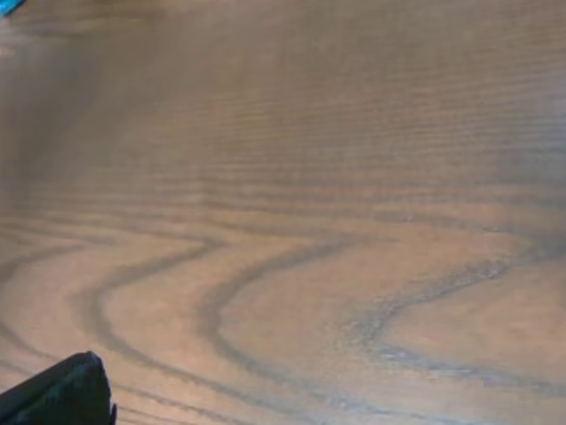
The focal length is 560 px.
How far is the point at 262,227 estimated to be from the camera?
1.047 ft

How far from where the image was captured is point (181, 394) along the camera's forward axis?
31.2 cm

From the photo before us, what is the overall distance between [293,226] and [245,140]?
0.072 m

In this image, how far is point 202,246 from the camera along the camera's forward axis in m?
0.339

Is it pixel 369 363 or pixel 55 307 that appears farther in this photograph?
pixel 55 307

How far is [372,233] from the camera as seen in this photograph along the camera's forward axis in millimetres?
279

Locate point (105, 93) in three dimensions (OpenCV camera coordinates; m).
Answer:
(-0.132, -0.091, 0.443)

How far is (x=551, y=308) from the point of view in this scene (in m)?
0.221

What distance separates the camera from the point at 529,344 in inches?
8.74

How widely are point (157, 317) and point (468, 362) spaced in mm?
184

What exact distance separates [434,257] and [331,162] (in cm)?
8.3

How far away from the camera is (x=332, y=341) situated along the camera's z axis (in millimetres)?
272

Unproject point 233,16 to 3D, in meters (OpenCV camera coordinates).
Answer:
(-0.034, -0.137, 0.394)

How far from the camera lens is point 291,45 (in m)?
0.354

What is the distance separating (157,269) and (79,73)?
209mm

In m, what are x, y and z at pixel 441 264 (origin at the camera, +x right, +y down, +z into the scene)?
(0.074, 0.024, 0.254)

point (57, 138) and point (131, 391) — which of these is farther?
point (57, 138)

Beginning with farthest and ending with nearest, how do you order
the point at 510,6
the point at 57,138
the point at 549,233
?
the point at 57,138
the point at 510,6
the point at 549,233

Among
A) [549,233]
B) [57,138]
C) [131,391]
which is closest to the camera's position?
[549,233]

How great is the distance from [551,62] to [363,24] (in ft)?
0.382

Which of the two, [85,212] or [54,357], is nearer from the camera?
[54,357]

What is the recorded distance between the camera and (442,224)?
0.260 metres

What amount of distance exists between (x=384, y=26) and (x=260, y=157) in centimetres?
10.6
